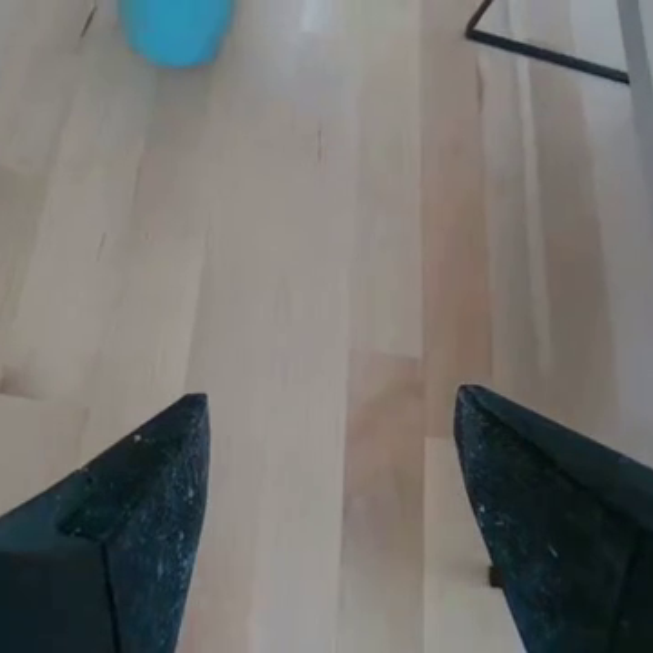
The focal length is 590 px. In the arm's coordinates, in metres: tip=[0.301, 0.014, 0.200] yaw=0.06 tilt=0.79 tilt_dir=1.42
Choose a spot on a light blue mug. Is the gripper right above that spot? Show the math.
Light blue mug: pixel (175, 28)
Going straight down, the gripper lands at: (204, 525)
Offset right in the image ≈ -0.036 m
Offset up in the image ≈ 0.285 m
Image right, in the arm's axes = (cos(yaw), sin(yaw)) = (cos(0.06), sin(0.06)) = (0.998, 0.060)
Image up, in the arm's axes = (-sin(yaw), cos(yaw)) = (-0.060, 0.998)
Move = offset right × image right + offset up × image up = -0.036 × (0.998, 0.060) + 0.285 × (-0.060, 0.998) = (-0.053, 0.282) m
Target = tip + move = (0.301, 0.014) + (-0.053, 0.282) = (0.248, 0.296) m
Length of the move = √((-0.053)² + 0.282²) = 0.287 m
Lined up (within 0.02 m)? 0.287 ≥ 0.02, so no
